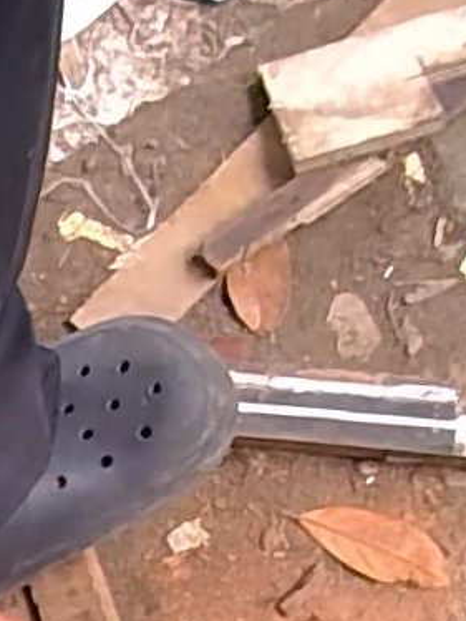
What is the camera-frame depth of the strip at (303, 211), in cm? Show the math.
Opposite edges: (207, 267), (380, 156)
True size across the line of sight ≈ 15.0 cm
Size in pixels = sqrt((380 - 207)^2 + (267 - 156)^2) = 206 px
Focal length ≈ 980 px
Distance = focal length * true size / size in pixels = 980 * 15.0 / 206 = 71.4 cm
